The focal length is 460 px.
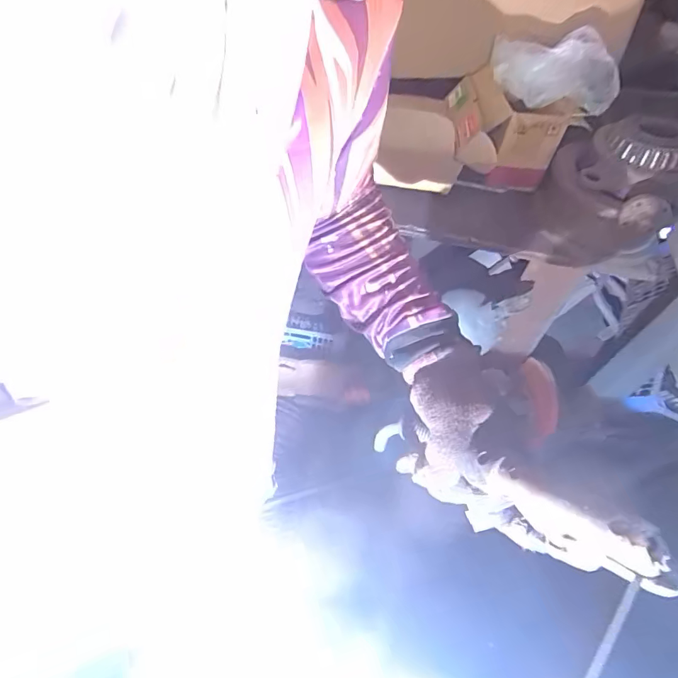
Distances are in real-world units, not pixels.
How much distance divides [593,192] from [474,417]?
22.94 inches

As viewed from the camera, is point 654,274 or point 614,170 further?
point 654,274

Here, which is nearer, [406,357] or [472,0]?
[406,357]

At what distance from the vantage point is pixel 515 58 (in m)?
0.84

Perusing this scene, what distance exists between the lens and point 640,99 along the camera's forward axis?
111.6cm

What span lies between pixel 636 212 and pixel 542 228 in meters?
0.20

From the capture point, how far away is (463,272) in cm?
113.8

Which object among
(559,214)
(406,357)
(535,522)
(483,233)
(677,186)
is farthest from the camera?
(483,233)

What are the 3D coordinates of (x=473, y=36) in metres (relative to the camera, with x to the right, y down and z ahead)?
(0.257, -0.580, 0.883)

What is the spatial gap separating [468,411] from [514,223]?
86.2cm

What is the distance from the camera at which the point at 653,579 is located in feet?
0.75

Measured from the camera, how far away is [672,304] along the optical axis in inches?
31.61

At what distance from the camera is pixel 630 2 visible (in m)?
0.79

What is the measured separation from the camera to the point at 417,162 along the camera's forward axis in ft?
2.65

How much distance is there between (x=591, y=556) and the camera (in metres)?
0.27

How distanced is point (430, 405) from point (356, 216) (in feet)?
0.58

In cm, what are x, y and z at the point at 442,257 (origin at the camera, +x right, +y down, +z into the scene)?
(26.6, -20.9, 118.5)

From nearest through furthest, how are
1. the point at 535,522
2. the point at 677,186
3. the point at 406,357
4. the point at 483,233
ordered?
the point at 535,522, the point at 406,357, the point at 677,186, the point at 483,233

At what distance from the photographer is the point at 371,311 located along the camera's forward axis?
0.42 meters

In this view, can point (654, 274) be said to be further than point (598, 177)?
Yes

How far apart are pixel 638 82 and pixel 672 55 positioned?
0.08 meters

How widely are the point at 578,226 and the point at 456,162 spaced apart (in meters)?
0.23

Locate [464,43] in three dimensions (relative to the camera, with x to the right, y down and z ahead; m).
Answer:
(0.242, -0.574, 0.893)
